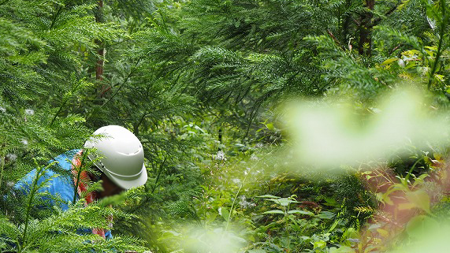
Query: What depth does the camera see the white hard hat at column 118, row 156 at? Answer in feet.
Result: From the viewpoint of this photo, the white hard hat at column 118, row 156 is 11.2 feet away.
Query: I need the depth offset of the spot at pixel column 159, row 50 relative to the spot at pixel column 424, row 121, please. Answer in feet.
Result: The distance from the camera to the spot at pixel column 159, row 50 exceeds that to the spot at pixel column 424, row 121 by 6.7 feet.
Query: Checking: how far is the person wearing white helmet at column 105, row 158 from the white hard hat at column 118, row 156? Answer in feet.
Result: The person wearing white helmet at column 105, row 158 and the white hard hat at column 118, row 156 are 0.2 feet apart.
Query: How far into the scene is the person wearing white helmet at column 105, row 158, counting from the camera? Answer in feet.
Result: The camera's distance to the person wearing white helmet at column 105, row 158 comes out to 11.1 feet.
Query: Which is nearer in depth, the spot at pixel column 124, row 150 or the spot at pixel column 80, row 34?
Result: Of the spot at pixel column 124, row 150 and the spot at pixel column 80, row 34, the lower depth value goes to the spot at pixel column 80, row 34.
